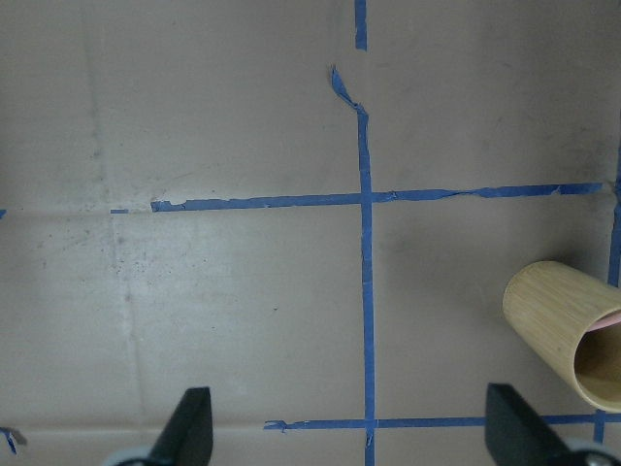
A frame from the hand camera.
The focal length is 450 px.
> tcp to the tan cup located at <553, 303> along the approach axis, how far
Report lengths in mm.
~195 mm.
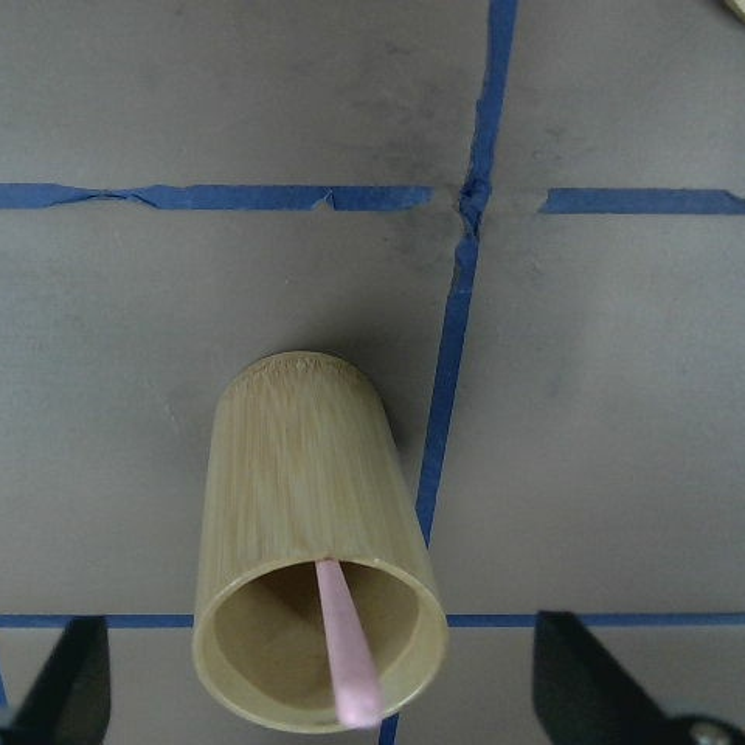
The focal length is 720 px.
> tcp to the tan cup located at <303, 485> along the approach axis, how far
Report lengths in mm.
~75 mm.
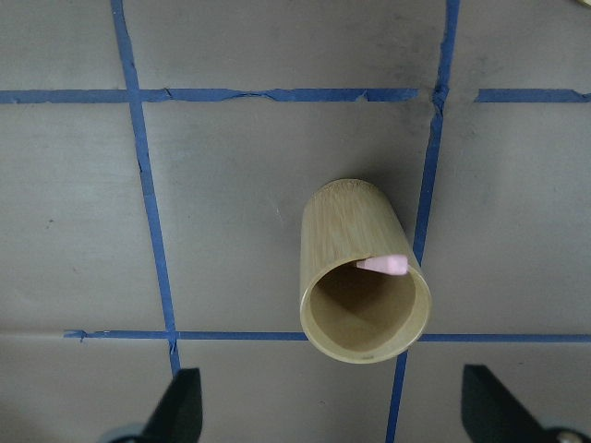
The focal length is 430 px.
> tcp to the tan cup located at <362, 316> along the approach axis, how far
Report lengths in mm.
~151 mm.
